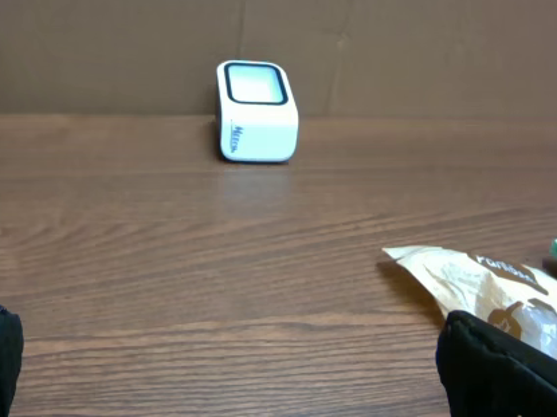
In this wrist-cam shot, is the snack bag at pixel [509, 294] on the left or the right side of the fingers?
From what I can see, right.
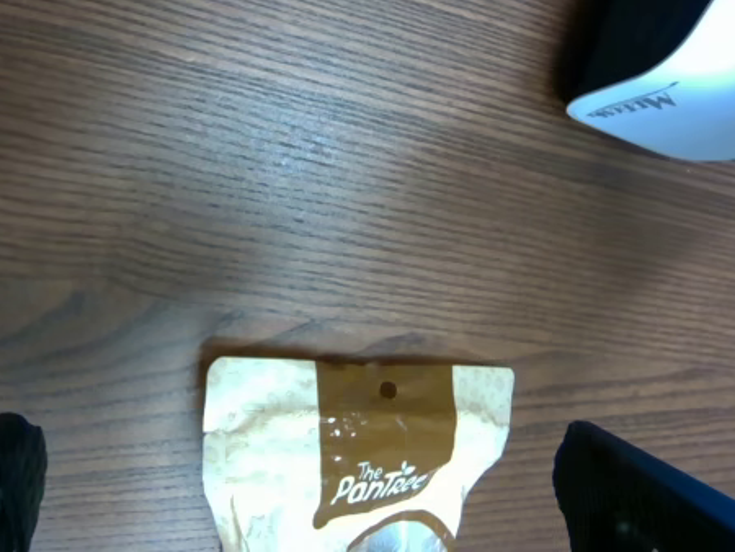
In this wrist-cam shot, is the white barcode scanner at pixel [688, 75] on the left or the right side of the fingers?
From what I can see, right.
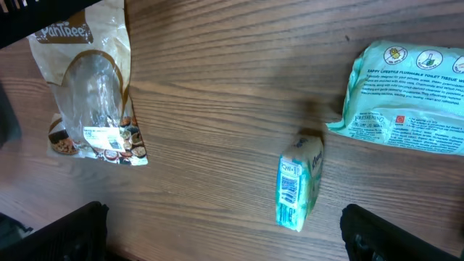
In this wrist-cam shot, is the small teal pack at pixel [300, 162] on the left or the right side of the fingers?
From what I can see, right.
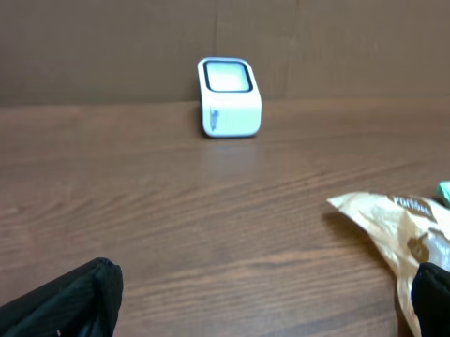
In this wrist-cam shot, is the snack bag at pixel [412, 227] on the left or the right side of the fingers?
From what I can see, right.
